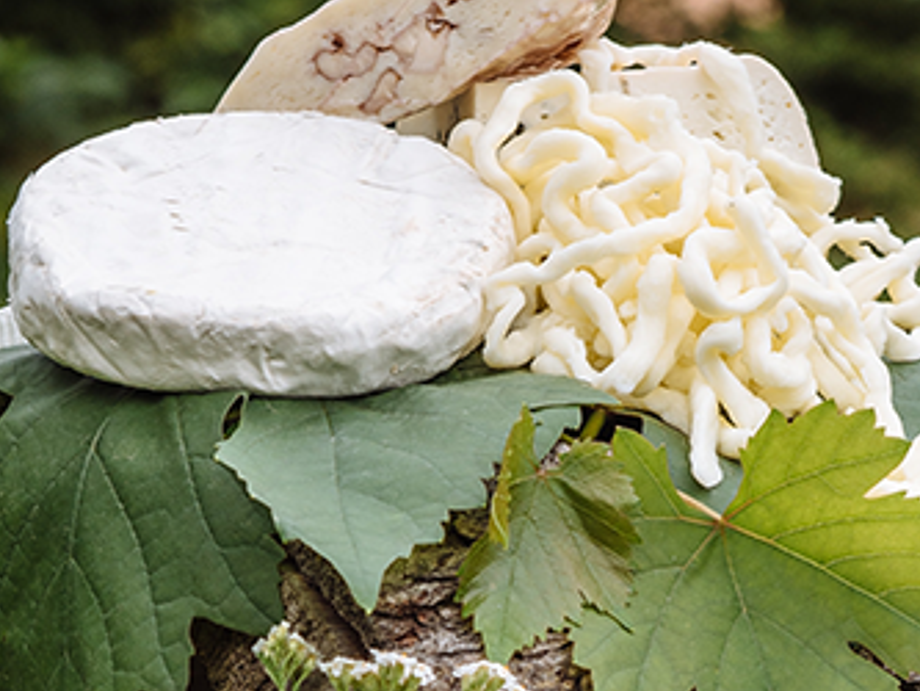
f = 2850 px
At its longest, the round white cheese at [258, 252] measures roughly 121 mm.
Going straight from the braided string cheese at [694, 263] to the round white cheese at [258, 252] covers 105 mm.
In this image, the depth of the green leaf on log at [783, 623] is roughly 666 mm.
